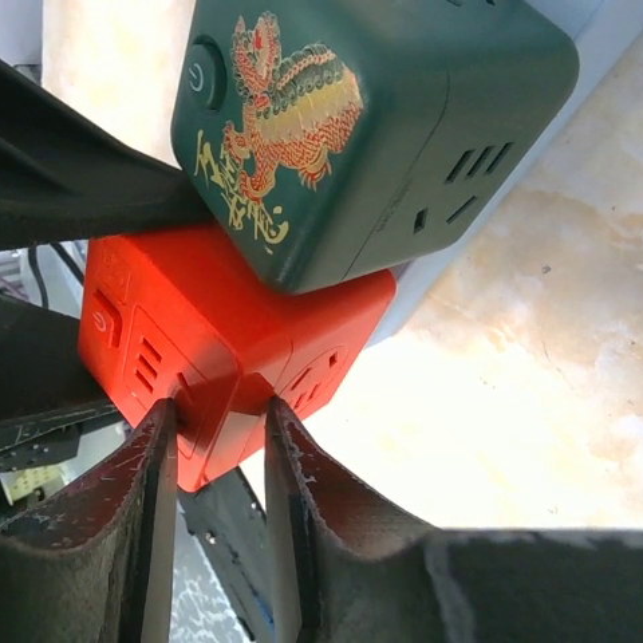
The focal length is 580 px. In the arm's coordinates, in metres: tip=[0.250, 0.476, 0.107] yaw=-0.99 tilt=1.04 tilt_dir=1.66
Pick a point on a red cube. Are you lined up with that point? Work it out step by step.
Red cube: at (209, 336)
Where the gripper would land if lowered vertically: (330, 367)
Gap right in the image ≈ 0.006 m (measured parallel to the ground, though from here the point appears left of the landing spot)
Gap up in the image ≈ 0.024 m
Image right, in the arm's axes = (cos(yaw), sin(yaw)) = (cos(-0.99), sin(-0.99)) = (0.549, -0.836)
Image up, in the arm's axes = (-sin(yaw), cos(yaw)) = (0.836, 0.549)
Move = gap right × image right + gap up × image up = 0.006 × (0.549, -0.836) + 0.024 × (0.836, 0.549) = (0.023, 0.008) m
Target = tip + move = (0.250, 0.476) + (0.023, 0.008) = (0.273, 0.484) m
Distance to move = √(0.023² + 0.008²) = 0.024 m
Lined up (within 0.02 m)? 0.024 ≥ 0.02, so no
